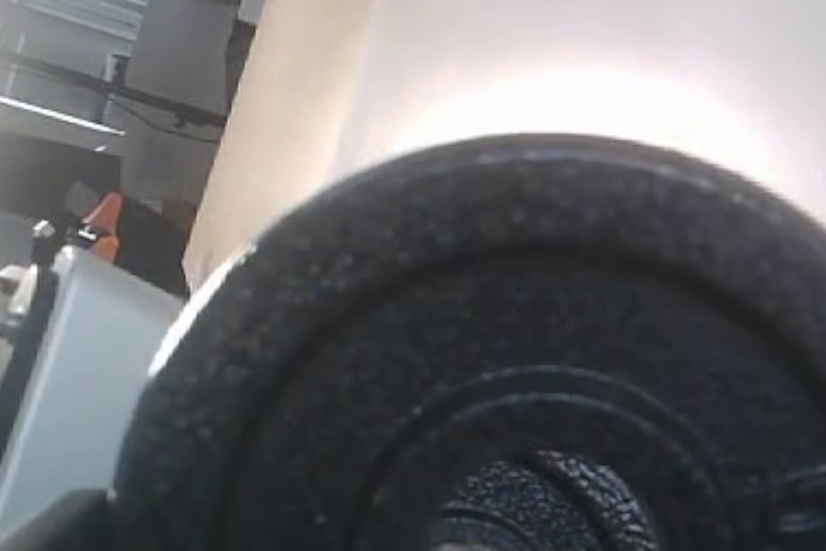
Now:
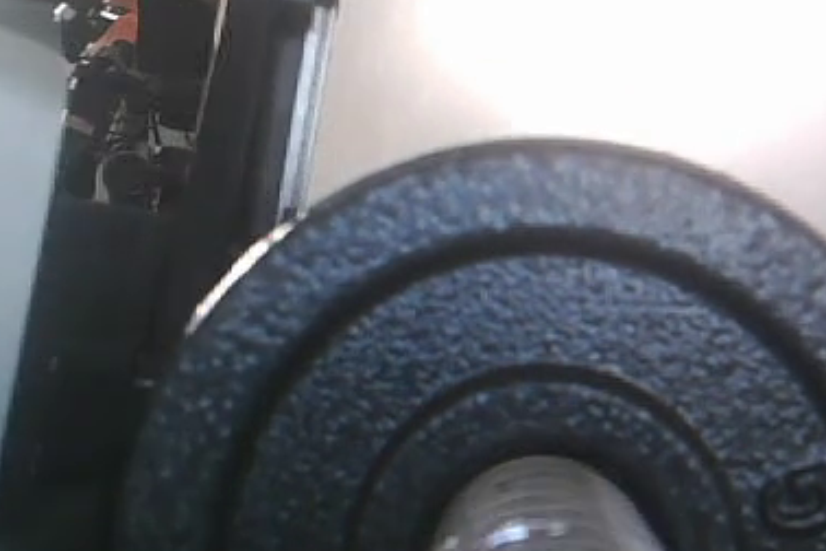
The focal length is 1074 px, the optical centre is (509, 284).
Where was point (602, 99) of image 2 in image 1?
hidden
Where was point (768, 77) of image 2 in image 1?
hidden
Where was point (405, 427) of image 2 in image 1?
moved
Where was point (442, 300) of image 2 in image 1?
moved
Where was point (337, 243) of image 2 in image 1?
moved
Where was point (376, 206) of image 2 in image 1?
moved
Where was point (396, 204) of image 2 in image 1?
moved
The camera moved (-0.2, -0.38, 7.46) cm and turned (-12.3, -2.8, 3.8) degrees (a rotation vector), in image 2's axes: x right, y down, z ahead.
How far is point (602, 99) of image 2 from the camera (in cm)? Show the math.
Same point in image 1: hidden, so can't triangulate
Depth by eye ≈ 40.2 cm
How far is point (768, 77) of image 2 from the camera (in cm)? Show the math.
Same point in image 1: hidden, so can't triangulate
Depth by eye ≈ 30.3 cm
